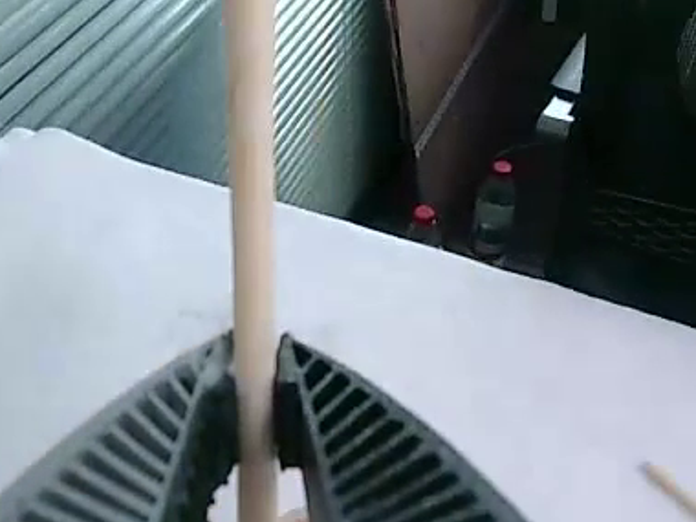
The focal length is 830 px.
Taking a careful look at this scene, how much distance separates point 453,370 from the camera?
15.94 inches

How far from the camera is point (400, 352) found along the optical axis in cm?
41.0

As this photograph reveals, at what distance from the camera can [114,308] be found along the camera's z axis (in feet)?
1.445

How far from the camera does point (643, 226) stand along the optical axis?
2.238 ft

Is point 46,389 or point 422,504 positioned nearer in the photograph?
point 422,504

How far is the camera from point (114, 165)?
509 mm

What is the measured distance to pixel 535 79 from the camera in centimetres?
157.0

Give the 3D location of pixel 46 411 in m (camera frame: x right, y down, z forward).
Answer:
(-0.146, 0.073, 0.402)

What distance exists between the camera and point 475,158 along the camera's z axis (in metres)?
1.481

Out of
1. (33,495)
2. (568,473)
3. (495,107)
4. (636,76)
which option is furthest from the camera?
(495,107)

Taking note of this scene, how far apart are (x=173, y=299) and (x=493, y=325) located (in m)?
0.167

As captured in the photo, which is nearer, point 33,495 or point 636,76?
point 33,495

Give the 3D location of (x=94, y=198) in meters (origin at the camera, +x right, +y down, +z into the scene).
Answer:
(-0.153, -0.037, 0.492)

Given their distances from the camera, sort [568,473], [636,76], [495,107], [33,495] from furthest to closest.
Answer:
1. [495,107]
2. [636,76]
3. [568,473]
4. [33,495]

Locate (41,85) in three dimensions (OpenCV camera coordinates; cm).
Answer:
(-22.5, -12.8, 58.8)

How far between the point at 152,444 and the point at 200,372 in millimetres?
18

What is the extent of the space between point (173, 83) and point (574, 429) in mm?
496

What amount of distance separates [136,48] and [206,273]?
30.7cm

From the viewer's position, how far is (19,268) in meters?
0.459

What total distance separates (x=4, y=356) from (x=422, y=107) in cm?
91.9

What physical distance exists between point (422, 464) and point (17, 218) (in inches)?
16.97

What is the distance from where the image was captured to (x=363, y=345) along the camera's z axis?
1.352ft
